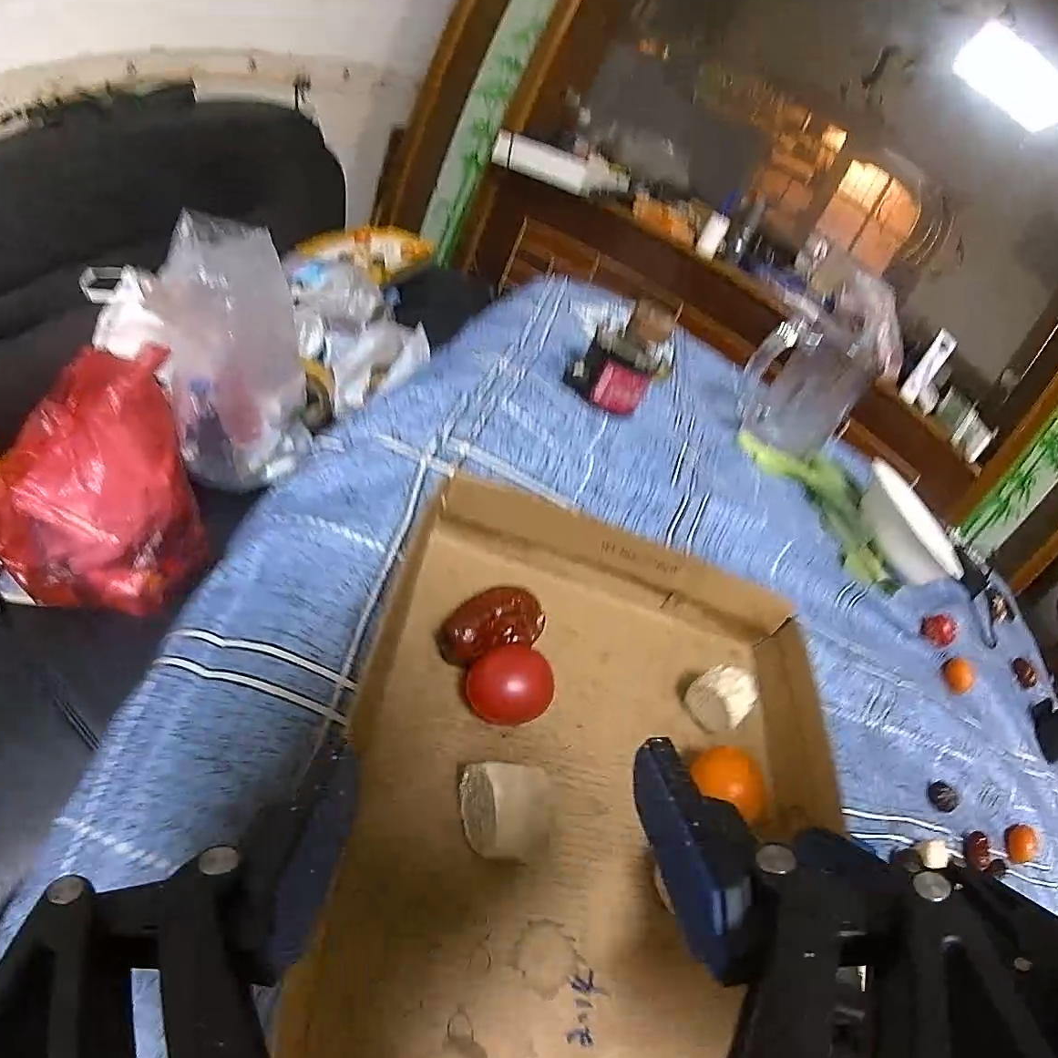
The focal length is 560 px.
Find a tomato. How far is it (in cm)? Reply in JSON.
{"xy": [512, 684], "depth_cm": 19.8}
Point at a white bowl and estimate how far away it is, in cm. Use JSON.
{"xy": [902, 528], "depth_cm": 41.6}
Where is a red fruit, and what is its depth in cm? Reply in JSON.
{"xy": [938, 626], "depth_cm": 40.5}
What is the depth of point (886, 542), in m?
0.439
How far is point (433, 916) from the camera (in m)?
0.157
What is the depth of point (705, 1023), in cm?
15.7
